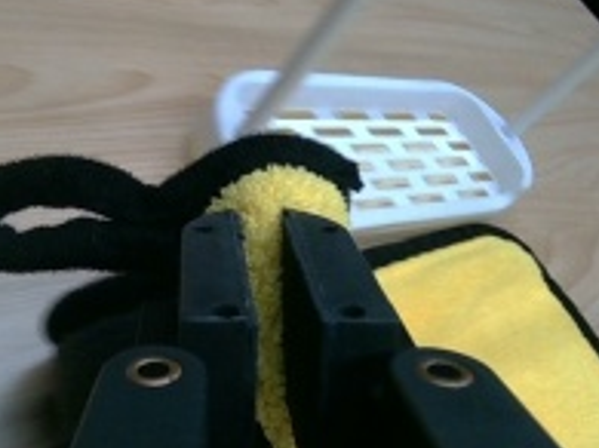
Operator: Tell me whether the spot at pixel (468, 182) is closer to the camera than the cloth near (290, 191).
A: Yes B: No
Robot: B
Operator: Say the depth of the spot at pixel (422, 253).
A: 42.8 cm B: 26.4 cm
Robot: B
Operator: Which lies at the greater depth: the spot at pixel (551, 179) or the spot at pixel (259, 29)?
A: the spot at pixel (259, 29) B: the spot at pixel (551, 179)
Robot: B
Operator: If you stretched a string from the spot at pixel (468, 182) straight to the spot at pixel (551, 179), how long would it be?
A: 18.3 cm B: 9.4 cm
Robot: B
Operator: In this image, is the spot at pixel (345, 53) over 74 cm away from the camera?
A: Yes B: No
Robot: B
Operator: Tell me the distance from the viewpoint to the spot at pixel (287, 170).
A: 5.4 cm B: 10.0 cm
Robot: B
Operator: distance from the spot at pixel (345, 53) to the spot at pixel (422, 253)?
A: 39.5 cm B: 22.4 cm C: 7.2 cm D: 12.7 cm
Robot: D
Operator: Range to the spot at pixel (370, 222)?
A: 16.5 cm B: 25.2 cm C: 10.8 cm D: 38.5 cm
Robot: B
